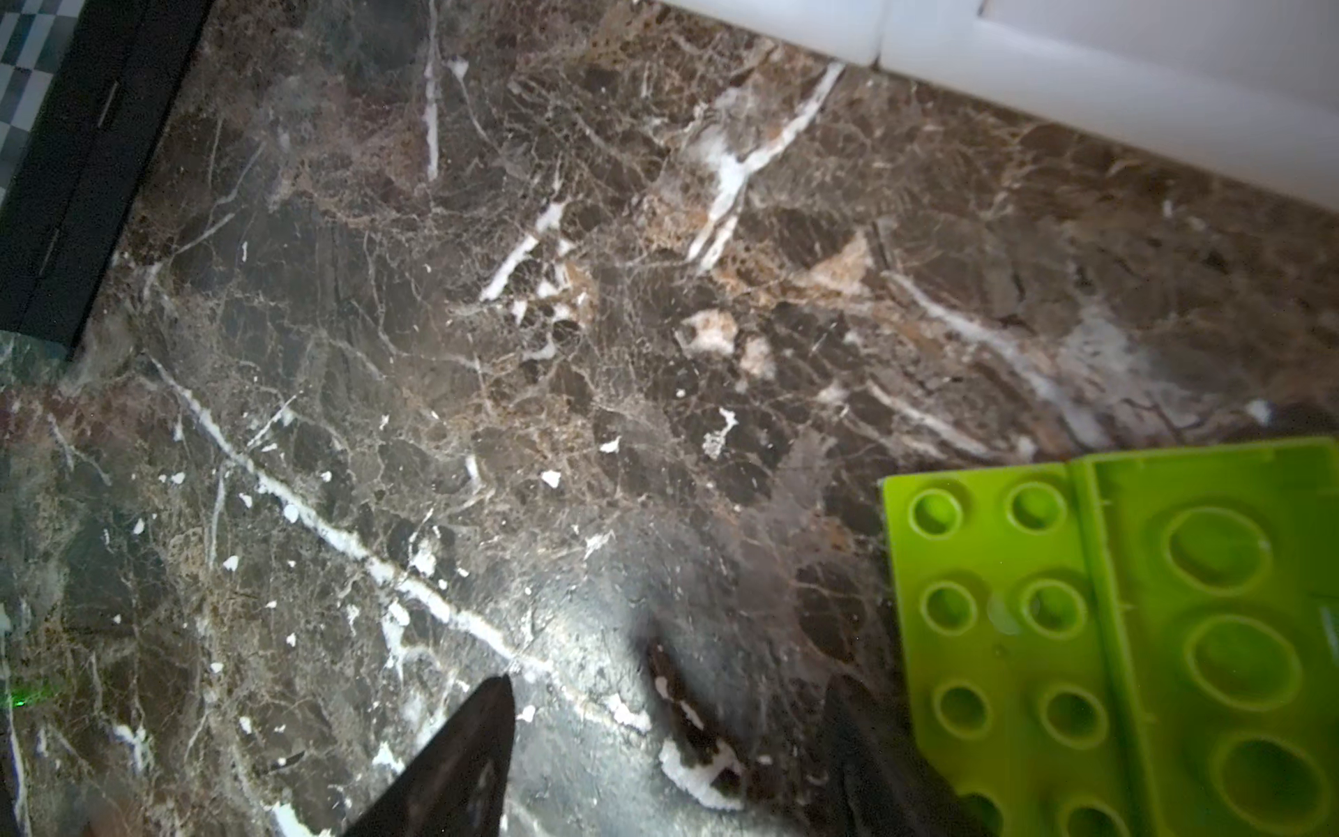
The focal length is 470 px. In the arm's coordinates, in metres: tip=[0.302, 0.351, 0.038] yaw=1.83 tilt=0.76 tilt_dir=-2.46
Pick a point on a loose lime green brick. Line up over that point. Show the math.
Loose lime green brick: at (1117, 636)
Going straight down, the gripper lands at: (691, 674)
Error right in the image ≈ 0.078 m
Error up in the image ≈ 0.014 m
Image right, in the arm's axes = (cos(yaw), sin(yaw)) = (cos(1.83), sin(1.83)) = (-0.256, 0.967)
Image up, in the arm's axes = (-sin(yaw), cos(yaw)) = (-0.967, -0.256)
Move = error right × image right + error up × image up = 0.078 × (-0.256, 0.967) + 0.014 × (-0.967, -0.256) = (-0.034, 0.072) m
Goal = tip + move = (0.302, 0.351) + (-0.034, 0.072) = (0.268, 0.423) m
Length of the move = √((-0.034)² + 0.072²) = 0.080 m
Lined up to begin with (within 0.02 m)? 0.080 ≥ 0.02, so no
